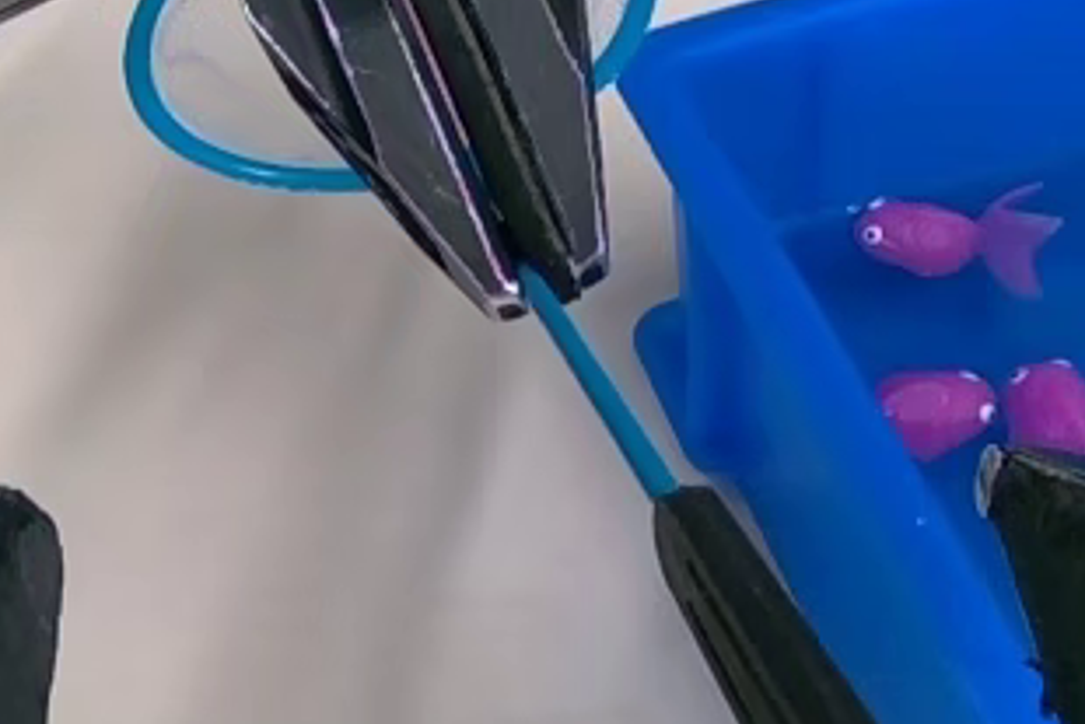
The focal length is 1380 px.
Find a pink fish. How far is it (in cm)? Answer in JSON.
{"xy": [929, 243], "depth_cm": 26.7}
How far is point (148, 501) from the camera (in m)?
0.303
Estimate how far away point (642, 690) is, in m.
0.257
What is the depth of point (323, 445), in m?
0.305
